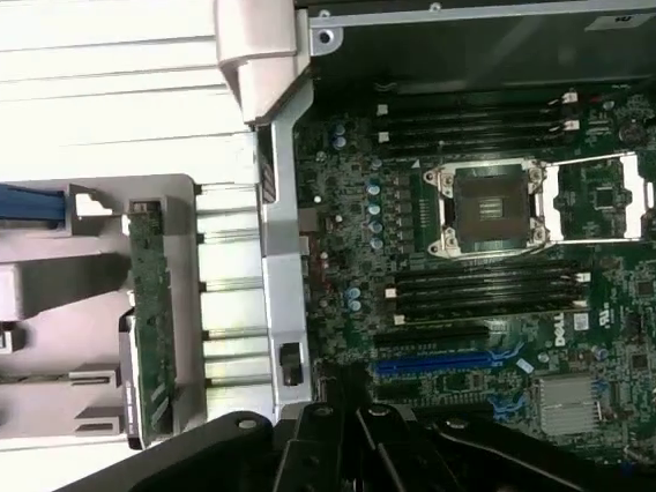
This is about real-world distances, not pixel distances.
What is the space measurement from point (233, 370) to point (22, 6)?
342mm

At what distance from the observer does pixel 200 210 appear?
1.199ft

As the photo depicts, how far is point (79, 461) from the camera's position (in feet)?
1.205

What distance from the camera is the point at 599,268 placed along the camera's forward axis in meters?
0.364

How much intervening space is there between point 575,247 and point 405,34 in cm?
23.4

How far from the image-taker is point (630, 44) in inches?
11.15

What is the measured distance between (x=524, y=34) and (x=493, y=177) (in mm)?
126

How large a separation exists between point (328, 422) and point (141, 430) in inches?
9.43

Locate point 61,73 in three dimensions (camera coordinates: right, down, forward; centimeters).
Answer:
(-21.6, -14.0, 35.9)

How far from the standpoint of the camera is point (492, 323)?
361 mm

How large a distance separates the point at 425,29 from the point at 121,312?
30.1 centimetres

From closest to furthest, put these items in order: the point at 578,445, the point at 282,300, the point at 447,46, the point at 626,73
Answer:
the point at 282,300 < the point at 447,46 < the point at 626,73 < the point at 578,445

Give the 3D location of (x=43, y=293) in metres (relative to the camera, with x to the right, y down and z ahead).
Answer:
(-0.156, 0.026, 0.243)

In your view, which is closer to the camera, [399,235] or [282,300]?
[282,300]

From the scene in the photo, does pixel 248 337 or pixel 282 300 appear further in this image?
pixel 248 337

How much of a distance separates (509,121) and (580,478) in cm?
32.1

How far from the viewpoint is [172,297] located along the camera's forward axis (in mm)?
363

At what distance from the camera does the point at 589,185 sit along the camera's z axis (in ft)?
1.187

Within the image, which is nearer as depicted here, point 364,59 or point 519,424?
point 364,59

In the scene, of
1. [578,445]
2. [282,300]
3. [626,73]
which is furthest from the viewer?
[578,445]

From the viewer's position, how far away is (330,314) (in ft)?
1.168

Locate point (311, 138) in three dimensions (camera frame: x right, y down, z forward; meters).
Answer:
(-0.013, -0.083, 0.351)

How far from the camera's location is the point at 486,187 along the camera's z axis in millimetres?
355
